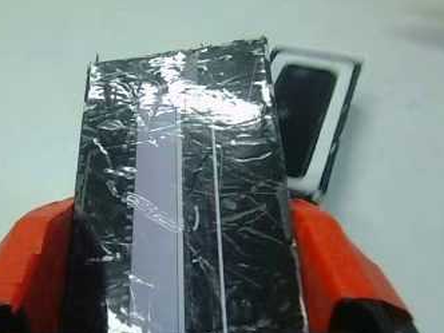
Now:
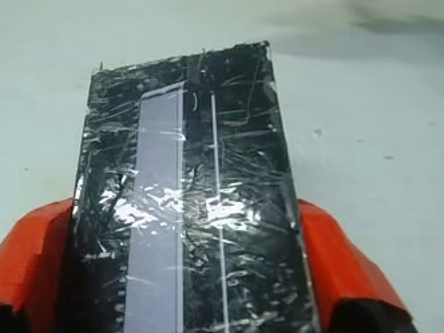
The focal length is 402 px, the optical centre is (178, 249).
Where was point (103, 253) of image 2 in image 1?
moved
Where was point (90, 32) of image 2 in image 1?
[257, 3]
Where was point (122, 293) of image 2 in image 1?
moved
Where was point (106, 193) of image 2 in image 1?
moved
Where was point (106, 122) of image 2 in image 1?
on the gripper
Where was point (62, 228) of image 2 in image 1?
on the gripper
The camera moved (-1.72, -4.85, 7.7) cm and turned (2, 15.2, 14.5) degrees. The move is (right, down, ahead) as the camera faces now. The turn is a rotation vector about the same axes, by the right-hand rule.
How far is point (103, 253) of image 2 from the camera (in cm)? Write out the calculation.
Same point in image 1: it moved, so can't triangulate
Depth by eye ≈ 10.3 cm
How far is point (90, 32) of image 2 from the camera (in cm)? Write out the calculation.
Same point in image 1: (257, 3)
Lens distortion: small
Without the rotation = (257, 3) rotated by (-2, -15.2, -14.5) degrees = (89, 23)
Shift in y = 23 - 32 = -9 px, too small to triangulate
Depth by eye ≈ 21.4 cm
